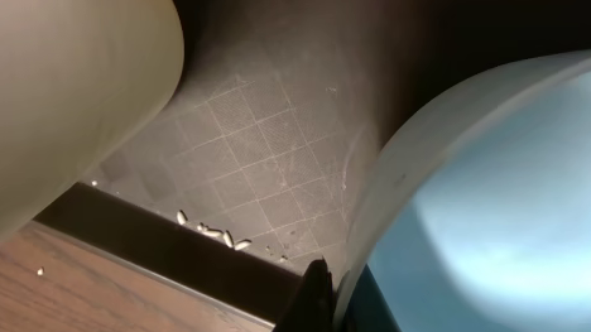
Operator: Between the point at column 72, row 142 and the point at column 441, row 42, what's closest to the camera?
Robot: The point at column 72, row 142
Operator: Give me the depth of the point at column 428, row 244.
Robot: 13.0 centimeters
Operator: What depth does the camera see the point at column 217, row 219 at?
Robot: 15.1 centimeters
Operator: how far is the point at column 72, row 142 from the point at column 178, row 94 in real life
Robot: 6.1 centimeters
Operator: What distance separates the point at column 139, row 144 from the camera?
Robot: 14.6 centimeters
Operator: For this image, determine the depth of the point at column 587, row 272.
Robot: 12.4 centimeters
